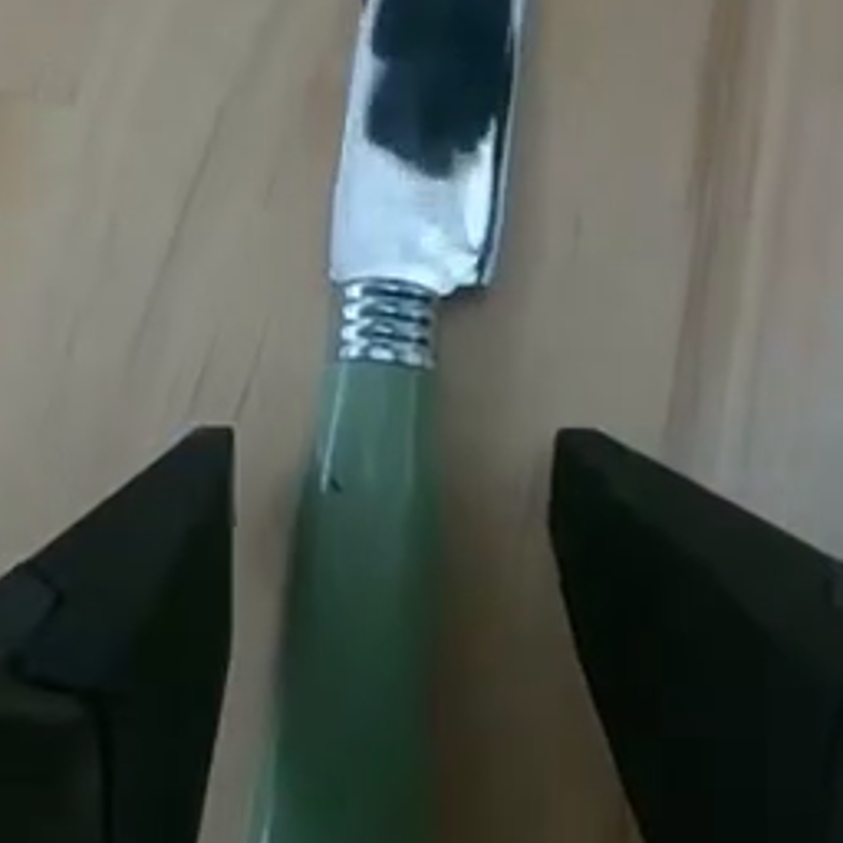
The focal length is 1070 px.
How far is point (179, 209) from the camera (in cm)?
12.6
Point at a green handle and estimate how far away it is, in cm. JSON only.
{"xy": [347, 772], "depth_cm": 10.2}
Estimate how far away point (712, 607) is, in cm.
7.3
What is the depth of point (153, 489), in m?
0.088
